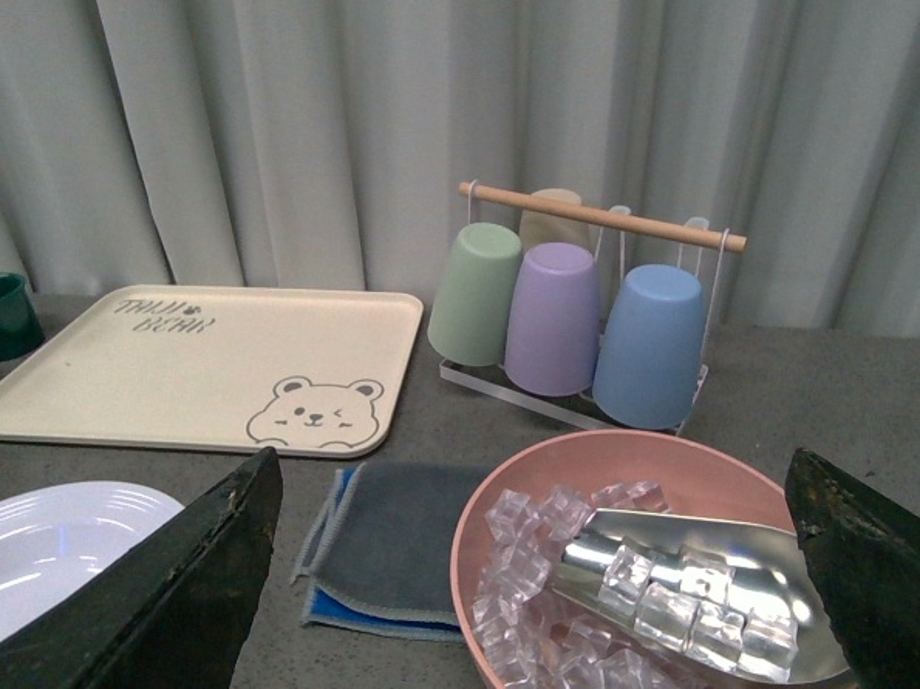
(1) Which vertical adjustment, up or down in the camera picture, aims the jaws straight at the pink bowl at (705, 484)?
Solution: Down.
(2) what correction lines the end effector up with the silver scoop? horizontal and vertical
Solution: 136 millimeters right, 184 millimeters down.
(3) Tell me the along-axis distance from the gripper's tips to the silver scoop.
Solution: ~118 millimeters.
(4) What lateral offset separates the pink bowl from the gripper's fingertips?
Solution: 134 millimeters right.
